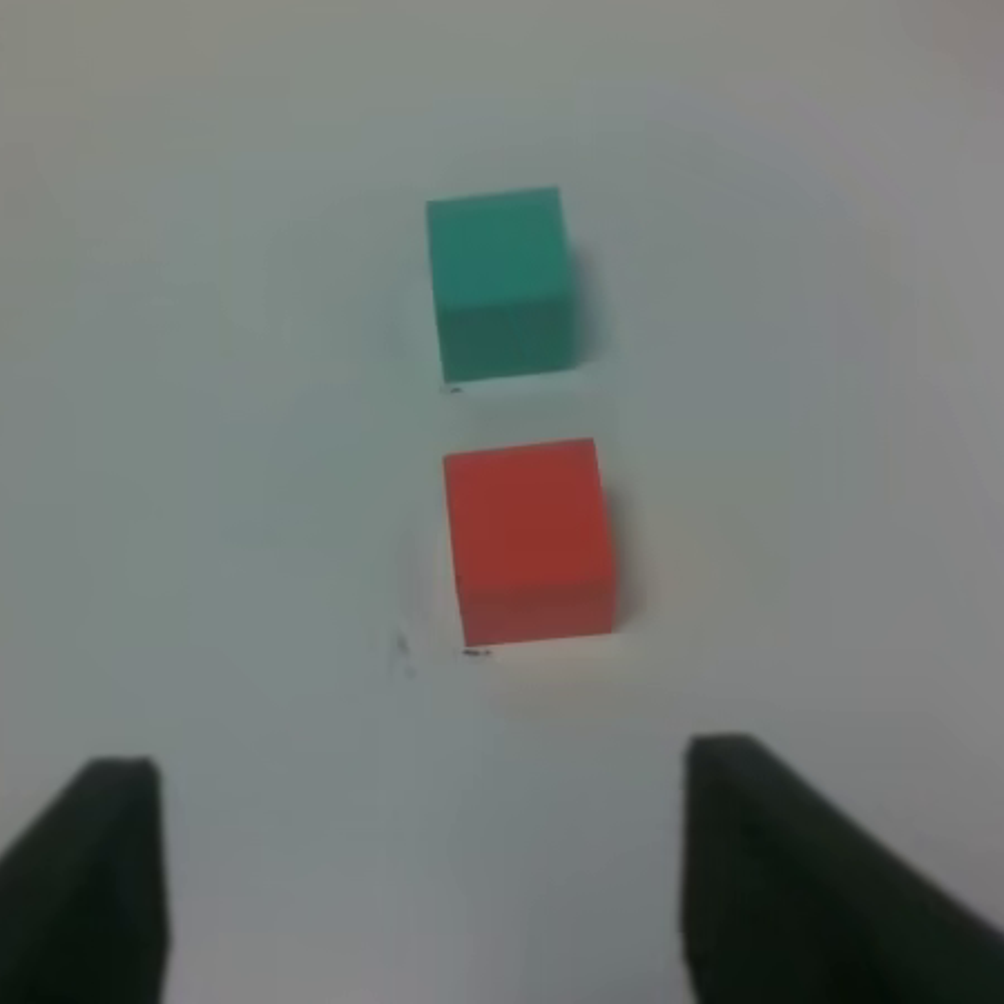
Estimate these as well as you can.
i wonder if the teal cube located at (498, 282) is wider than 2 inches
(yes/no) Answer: No.
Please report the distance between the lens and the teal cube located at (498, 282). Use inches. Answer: 15.0 inches.
